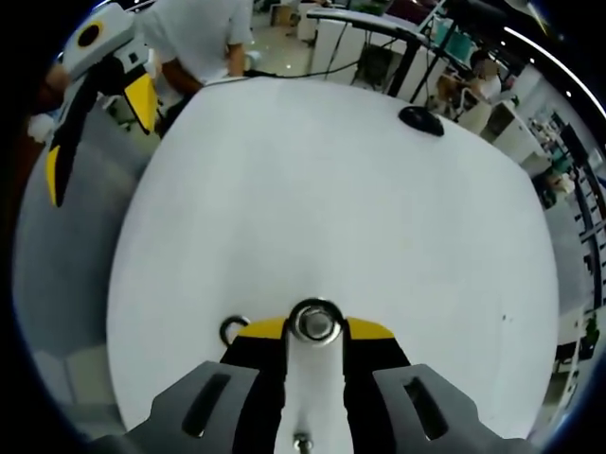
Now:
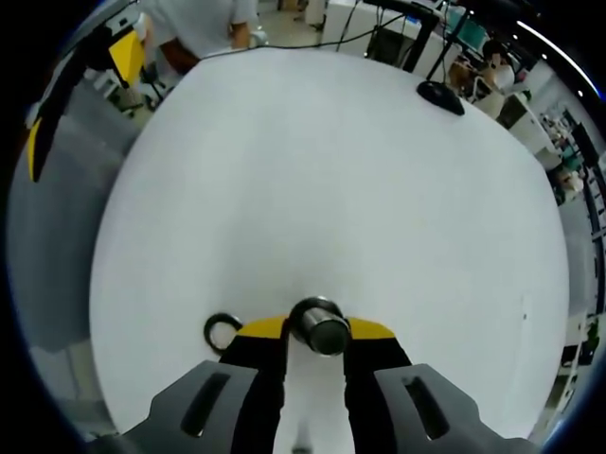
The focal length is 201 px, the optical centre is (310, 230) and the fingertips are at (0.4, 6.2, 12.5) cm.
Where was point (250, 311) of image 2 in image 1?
[258, 314]
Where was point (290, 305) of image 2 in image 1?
[291, 305]
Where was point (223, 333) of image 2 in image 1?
[235, 332]
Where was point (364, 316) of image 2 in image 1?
[362, 316]
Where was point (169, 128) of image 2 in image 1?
[175, 152]
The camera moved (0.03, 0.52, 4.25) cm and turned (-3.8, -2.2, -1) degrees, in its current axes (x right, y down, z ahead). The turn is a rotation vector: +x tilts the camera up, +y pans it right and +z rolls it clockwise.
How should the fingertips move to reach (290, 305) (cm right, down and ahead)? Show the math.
In image 1: (291, 305)
Lens distortion: too large to triangulate
Depth ≈ 13.8 cm
Right of the camera ≈ -1.5 cm
Down from the camera ≈ 5.4 cm
Offset = (right, down, depth) − fingertips = (-1.5, 5.4, 13.8) − (0.4, 6.2, 12.5) = (-1.9, -0.8, 1.3) cm
Would closing now pinch that exact spot? maybe
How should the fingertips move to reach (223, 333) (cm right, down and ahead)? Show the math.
In image 1: (235, 332)
Lens distortion: too large to triangulate
Depth ≈ 12.5 cm
Right of the camera ≈ -6.4 cm
Down from the camera ≈ 7.7 cm
Offset = (right, down, depth) − fingertips = (-6.4, 7.7, 12.5) − (0.4, 6.2, 12.5) = (-6.8, 1.5, 0.0) cm
Would closing now pinch that exact spot? no
